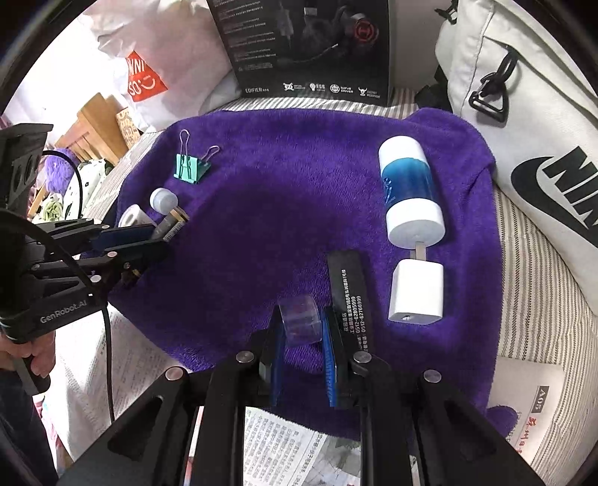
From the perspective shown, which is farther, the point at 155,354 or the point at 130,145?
the point at 130,145

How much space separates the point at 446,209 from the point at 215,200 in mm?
186

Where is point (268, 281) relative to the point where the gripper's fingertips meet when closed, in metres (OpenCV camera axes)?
(-0.024, -0.019, 0.017)

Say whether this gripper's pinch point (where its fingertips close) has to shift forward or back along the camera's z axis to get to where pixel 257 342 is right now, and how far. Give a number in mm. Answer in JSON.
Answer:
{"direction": "back", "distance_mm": 44}

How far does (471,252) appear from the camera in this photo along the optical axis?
0.375 feet

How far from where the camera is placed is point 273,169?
0.622ft

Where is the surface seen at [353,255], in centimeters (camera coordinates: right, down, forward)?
(2.9, 0.1, 13.2)

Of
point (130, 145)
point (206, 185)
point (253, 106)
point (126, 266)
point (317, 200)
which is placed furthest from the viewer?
point (130, 145)

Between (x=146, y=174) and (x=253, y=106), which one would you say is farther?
(x=253, y=106)

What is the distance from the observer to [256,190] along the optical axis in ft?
0.597

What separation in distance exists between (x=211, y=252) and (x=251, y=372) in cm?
11.5

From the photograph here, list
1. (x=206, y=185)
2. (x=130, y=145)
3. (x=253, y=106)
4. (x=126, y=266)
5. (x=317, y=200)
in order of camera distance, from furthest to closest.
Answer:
(x=130, y=145) → (x=253, y=106) → (x=206, y=185) → (x=317, y=200) → (x=126, y=266)

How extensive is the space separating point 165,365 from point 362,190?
0.655ft

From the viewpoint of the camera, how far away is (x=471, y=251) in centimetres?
11.5

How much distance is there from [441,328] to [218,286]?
146 millimetres

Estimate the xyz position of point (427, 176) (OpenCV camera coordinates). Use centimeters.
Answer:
(7.7, -4.8, 12.3)

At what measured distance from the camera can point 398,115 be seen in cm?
21.3

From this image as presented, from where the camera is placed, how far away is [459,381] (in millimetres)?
82

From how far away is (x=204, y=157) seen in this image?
0.718 ft

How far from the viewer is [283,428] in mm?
108

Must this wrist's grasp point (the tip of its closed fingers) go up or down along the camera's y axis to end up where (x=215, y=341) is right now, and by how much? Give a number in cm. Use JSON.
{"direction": "down", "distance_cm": 2.0}

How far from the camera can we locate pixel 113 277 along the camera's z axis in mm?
105

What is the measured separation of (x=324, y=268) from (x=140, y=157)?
35.1 cm

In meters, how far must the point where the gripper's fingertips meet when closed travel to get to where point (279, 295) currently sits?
0.023

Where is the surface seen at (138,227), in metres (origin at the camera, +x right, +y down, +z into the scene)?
(-0.135, -0.022, 0.152)

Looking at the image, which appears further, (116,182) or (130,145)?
(130,145)

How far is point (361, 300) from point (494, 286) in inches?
3.01
